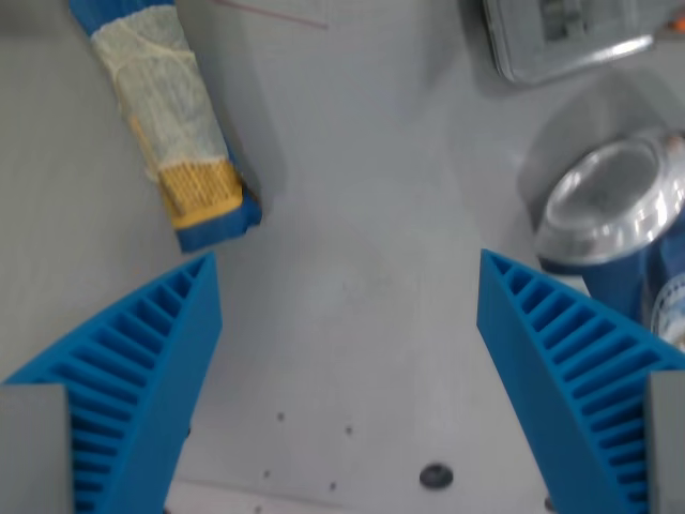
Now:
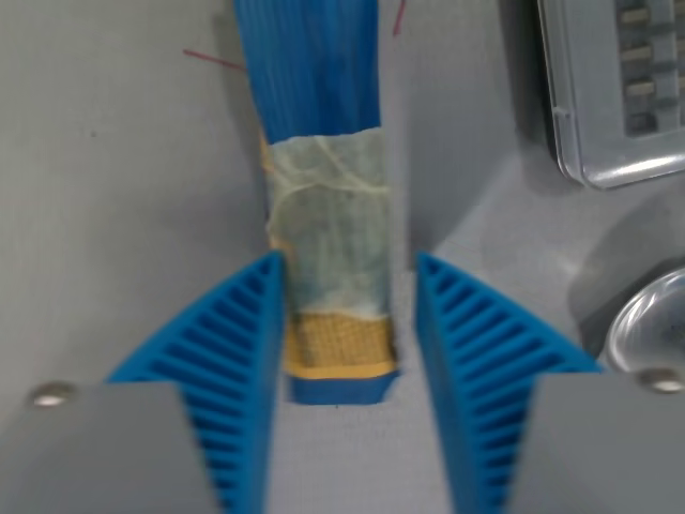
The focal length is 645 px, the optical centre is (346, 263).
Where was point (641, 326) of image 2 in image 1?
[572, 196]
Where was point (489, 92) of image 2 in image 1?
[442, 18]
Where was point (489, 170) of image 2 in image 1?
[447, 82]
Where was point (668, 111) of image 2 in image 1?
[574, 22]
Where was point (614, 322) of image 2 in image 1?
[552, 197]
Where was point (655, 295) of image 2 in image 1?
[580, 171]
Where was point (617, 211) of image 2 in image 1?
[549, 109]
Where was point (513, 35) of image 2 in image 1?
out of view
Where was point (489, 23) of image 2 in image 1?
out of view
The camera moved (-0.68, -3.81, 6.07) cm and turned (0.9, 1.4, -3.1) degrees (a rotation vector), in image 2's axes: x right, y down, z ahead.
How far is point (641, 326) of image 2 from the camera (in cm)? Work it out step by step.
Match in image 1: (572, 196)
Lens distortion: small
With the camera's turn undone = (572, 196) rotated by (-0.9, -1.4, 3.1) degrees = (557, 218)
Disparity in y = 218 − 326 = -108 px
Pixels from centre = 218 − 263 = -45 px
Depth = (focal length × move down − pixels from centre × move ahead) ÷ disparity = (645 × (-3.81) − (-45) × 6.07) ÷ (-108) = (-2457.45 − (-273.15)) ÷ (-108) = -2184.3 ÷ (-108) = 20.2 cm
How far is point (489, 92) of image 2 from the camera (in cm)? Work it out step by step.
Match in image 1: (442, 18)
Lens distortion: small
With the camera's turn undone = (442, 18) rotated by (-0.9, -1.4, 3.1) degrees = (438, 35)
Disparity in y = 35 − 92 = -57 px
Pixels from centre = 35 − 263 = -228 px
Depth = (focal length × move down − pixels from centre × move ahead) ÷ disparity = (645 × (-3.81) − (-228) × 6.07) ÷ (-57) = (-2457.45 − (-1383.96)) ÷ (-57) = -1073.49 ÷ (-57) = 18.8 cm
